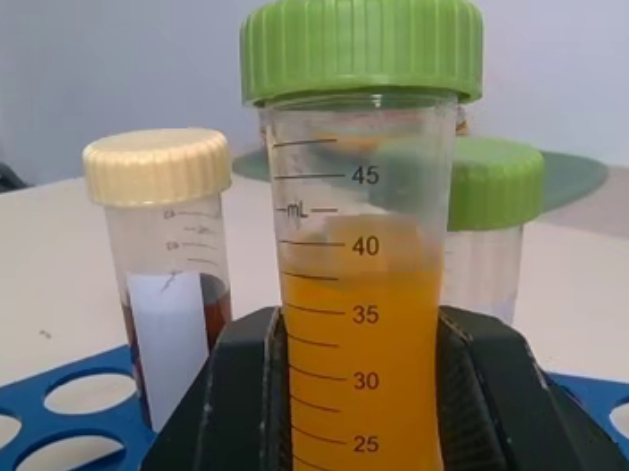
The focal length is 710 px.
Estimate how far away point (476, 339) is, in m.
0.091
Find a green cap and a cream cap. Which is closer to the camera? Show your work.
Green cap: pixel (360, 38), depth ~ 8.2 cm
Cream cap: pixel (152, 166), depth ~ 15.2 cm
Comparison: 8.2 < 15.2
Closer to the camera: green cap
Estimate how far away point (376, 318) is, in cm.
9.6
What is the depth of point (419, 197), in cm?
9.3
